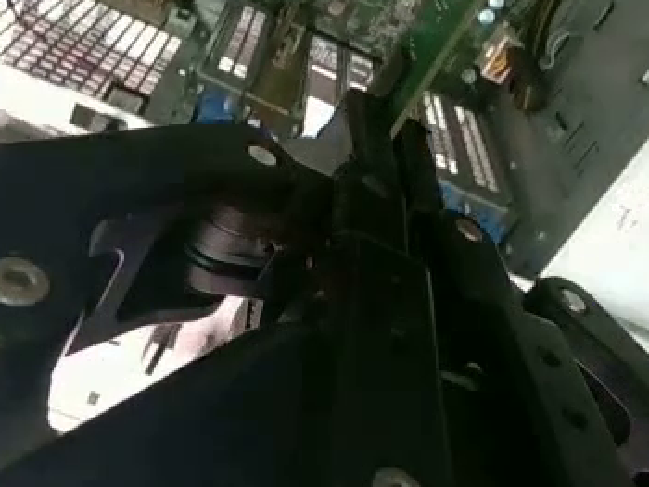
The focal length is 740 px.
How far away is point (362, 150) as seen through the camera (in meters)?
0.143

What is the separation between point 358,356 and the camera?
0.266ft

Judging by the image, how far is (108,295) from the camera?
0.325ft

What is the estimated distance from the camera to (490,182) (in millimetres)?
329

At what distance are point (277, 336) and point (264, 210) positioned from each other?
0.033 meters

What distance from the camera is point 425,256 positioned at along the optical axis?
12.8cm

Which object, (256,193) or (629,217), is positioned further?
(629,217)

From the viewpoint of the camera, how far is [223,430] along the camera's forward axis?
74 millimetres

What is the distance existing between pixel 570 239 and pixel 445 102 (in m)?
0.135

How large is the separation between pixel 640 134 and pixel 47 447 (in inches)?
9.54

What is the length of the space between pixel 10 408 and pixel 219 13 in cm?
32.3

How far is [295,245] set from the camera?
0.122 meters

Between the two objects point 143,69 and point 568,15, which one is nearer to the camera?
point 143,69

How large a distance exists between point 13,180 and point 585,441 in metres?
0.072

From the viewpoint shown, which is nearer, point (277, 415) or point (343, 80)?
point (277, 415)

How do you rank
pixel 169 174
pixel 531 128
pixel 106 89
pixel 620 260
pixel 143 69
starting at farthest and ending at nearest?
1. pixel 531 128
2. pixel 143 69
3. pixel 620 260
4. pixel 106 89
5. pixel 169 174

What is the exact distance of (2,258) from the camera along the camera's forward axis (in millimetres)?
76

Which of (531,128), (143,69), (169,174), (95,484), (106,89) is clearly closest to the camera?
(95,484)

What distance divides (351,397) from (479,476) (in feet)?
0.066

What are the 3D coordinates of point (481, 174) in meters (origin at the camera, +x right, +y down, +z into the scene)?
(0.071, -0.031, 0.332)

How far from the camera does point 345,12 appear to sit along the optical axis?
375 mm

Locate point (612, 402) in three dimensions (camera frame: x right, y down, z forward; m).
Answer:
(0.043, 0.024, 0.111)

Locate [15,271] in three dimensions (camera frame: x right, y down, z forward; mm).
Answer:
(-32, 3, 76)
